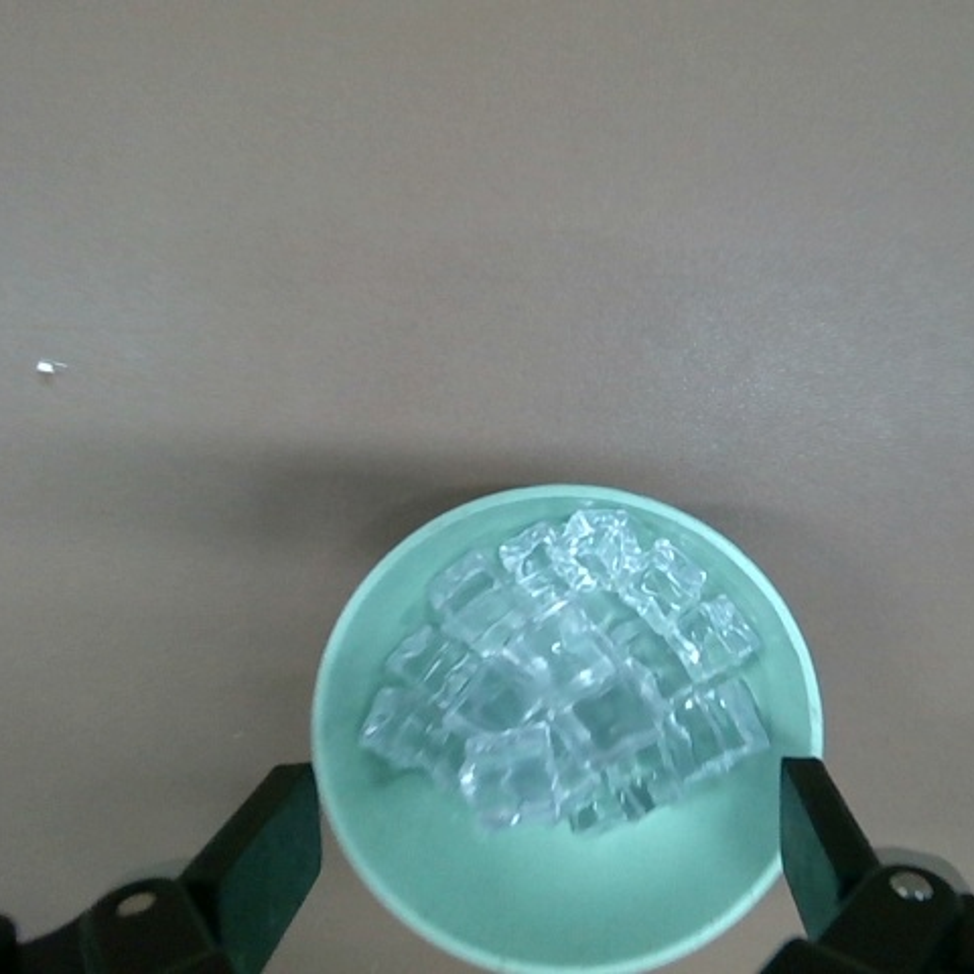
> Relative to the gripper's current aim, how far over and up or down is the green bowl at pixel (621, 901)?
Right 1.7 cm, down 6.6 cm
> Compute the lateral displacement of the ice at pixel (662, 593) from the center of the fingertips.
Right 2.9 cm
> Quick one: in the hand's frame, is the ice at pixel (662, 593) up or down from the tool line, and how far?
Up 2.3 cm
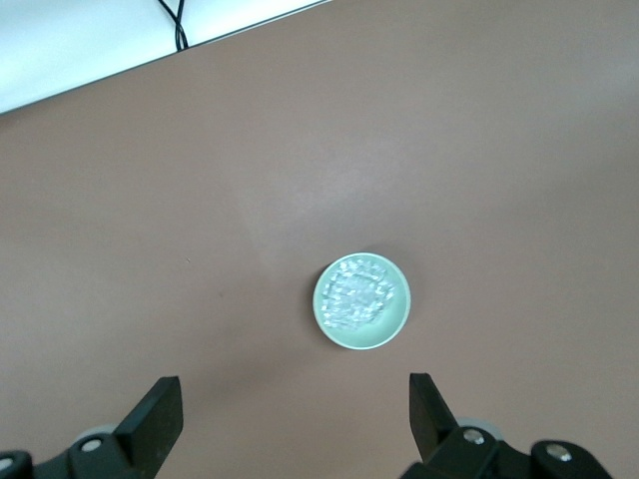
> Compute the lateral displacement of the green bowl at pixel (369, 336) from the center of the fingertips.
Right 8.3 cm
